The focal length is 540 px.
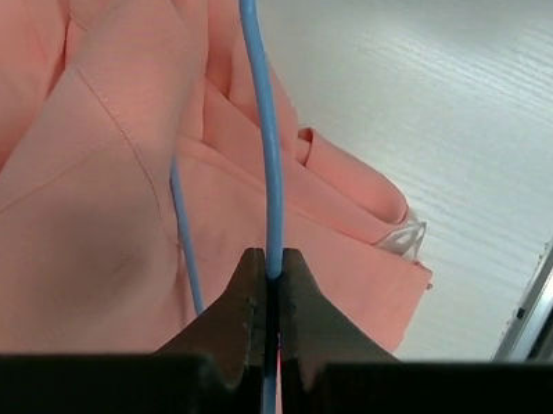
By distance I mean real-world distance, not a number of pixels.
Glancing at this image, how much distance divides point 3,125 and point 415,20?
0.639ft

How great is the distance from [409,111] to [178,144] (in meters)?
0.113

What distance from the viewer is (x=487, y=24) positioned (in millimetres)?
258

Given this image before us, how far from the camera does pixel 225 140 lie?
0.778 ft

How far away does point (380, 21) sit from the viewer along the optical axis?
0.850ft

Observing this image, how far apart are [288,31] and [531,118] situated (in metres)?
0.126

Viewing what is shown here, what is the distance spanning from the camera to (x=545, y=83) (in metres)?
0.261

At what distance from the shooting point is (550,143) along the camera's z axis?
0.868 feet

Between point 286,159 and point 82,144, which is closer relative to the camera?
point 82,144

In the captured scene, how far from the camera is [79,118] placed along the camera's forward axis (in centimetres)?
19.9

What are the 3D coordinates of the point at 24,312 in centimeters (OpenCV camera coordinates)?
(-9.2, 3.8, 19.9)

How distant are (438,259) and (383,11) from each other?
125 mm

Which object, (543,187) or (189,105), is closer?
(189,105)

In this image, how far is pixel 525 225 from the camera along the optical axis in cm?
27.0

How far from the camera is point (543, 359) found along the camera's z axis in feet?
0.916

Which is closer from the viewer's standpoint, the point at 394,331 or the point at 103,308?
the point at 103,308

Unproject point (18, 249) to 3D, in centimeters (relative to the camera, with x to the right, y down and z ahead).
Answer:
(-9.4, 1.5, 19.6)
